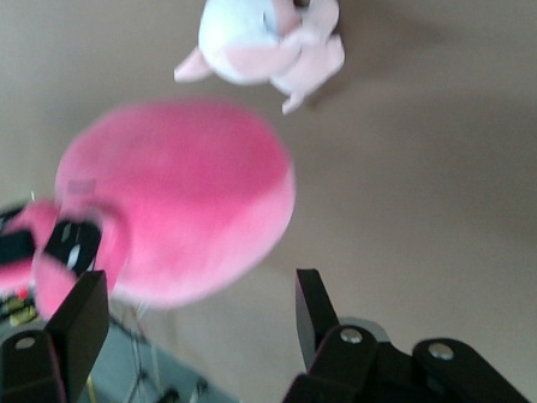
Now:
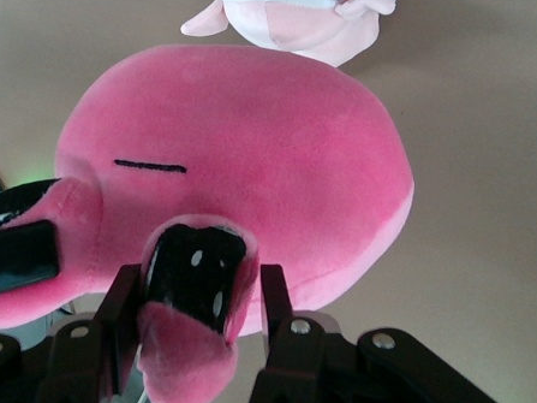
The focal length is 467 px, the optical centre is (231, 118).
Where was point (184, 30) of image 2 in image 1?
[177, 77]
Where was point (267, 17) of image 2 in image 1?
[228, 58]
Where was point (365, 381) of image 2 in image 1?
on the gripper
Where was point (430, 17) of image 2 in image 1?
[387, 37]
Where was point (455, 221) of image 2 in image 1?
[446, 215]
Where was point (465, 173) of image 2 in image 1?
[444, 170]
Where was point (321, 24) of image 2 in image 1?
[273, 57]
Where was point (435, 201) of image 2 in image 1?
[424, 198]
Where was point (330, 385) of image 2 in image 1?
on the gripper
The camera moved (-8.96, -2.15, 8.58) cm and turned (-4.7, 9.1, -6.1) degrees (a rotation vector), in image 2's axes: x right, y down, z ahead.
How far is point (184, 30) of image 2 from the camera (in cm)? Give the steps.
Same point in image 1: (177, 77)
Lens distortion: small
With the camera's turn undone = (177, 77) rotated by (4.7, -9.1, 6.1) degrees = (106, 26)
Shift in x = 106 - 184 = -78 px
Pixels from centre = 106 - 231 = -125 px
Depth = (focal length × move right - pixels from centre × move ahead) / shift = (467 × (-8.96) - (-125) × 8.58) / (-78) = (-4184.32 - (-1072.5)) / (-78) = -3111.82 / (-78) = 39.9 cm
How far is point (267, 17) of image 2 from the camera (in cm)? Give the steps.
Same point in image 1: (228, 58)
Lens distortion: small
With the camera's turn undone = (228, 58) rotated by (4.7, -9.1, 6.1) degrees = (161, 14)
Shift in x = 161 - 267 = -106 px
Pixels from centre = 161 - 231 = -70 px
Depth = (focal length × move right - pixels from centre × move ahead) / shift = (467 × (-8.96) - (-70) × 8.58) / (-106) = (-4184.32 - (-600.6)) / (-106) = -3583.72 / (-106) = 33.8 cm
